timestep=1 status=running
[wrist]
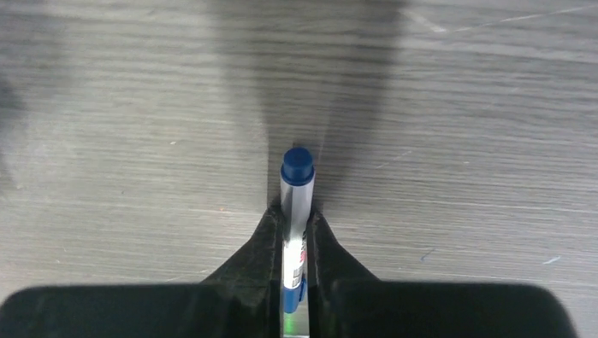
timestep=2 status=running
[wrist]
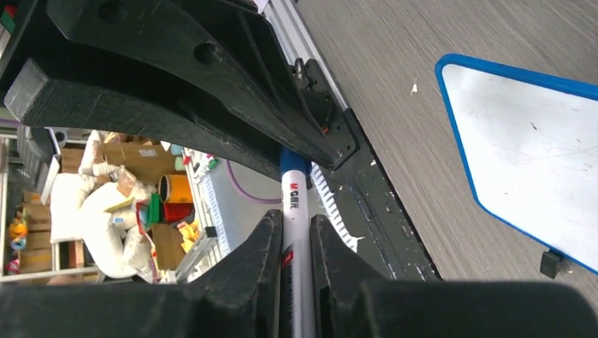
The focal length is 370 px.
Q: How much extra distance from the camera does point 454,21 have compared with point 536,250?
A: around 0.080m
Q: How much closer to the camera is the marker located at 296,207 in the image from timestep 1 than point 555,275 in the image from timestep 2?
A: 0.204m
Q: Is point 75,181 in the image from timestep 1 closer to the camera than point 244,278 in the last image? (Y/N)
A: N
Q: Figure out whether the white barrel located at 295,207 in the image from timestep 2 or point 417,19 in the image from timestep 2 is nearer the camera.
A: the white barrel located at 295,207 in the image from timestep 2
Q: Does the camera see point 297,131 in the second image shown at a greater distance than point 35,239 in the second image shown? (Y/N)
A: N
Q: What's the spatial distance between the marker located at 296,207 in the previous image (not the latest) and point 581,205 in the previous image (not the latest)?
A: around 0.107m
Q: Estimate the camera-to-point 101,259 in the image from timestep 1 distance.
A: around 0.199m
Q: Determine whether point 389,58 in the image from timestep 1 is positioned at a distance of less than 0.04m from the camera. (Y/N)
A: N
